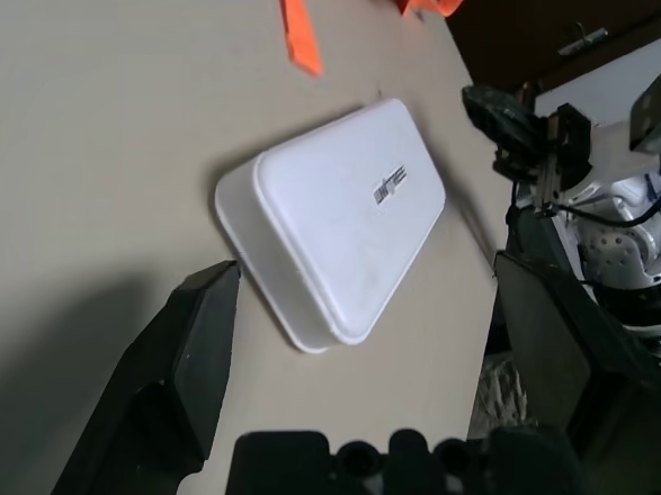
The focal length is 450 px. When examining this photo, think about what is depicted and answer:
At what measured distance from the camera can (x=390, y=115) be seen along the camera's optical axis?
27.8 cm

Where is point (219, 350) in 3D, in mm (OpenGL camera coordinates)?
(-26, -24, -102)

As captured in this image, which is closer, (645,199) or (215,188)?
(215,188)

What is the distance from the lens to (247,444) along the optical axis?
0.219 ft

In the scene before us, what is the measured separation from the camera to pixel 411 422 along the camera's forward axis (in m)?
0.244

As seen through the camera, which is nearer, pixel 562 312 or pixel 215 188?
pixel 562 312

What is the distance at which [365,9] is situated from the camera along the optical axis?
370mm

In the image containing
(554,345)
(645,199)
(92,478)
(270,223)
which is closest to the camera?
(92,478)

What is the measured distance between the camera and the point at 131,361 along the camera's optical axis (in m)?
0.080

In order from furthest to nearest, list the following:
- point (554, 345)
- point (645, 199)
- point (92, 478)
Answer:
point (645, 199) → point (554, 345) → point (92, 478)

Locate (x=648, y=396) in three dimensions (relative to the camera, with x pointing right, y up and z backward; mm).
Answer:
(51, -24, -69)

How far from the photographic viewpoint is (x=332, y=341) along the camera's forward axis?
0.580 ft

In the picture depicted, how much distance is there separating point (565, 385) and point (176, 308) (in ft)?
0.260

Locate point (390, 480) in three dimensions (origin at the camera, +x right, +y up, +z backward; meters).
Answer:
(0.008, -0.033, -0.061)

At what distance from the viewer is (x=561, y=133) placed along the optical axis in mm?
344

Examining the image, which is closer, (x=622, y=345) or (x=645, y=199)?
(x=622, y=345)

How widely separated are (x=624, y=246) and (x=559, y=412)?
0.368m

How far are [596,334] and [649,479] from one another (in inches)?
0.98

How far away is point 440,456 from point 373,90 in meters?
0.305

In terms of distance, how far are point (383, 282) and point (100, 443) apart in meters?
0.155

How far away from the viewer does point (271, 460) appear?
6.5 cm

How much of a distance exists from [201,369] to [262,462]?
3.1 centimetres

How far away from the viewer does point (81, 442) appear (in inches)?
2.63
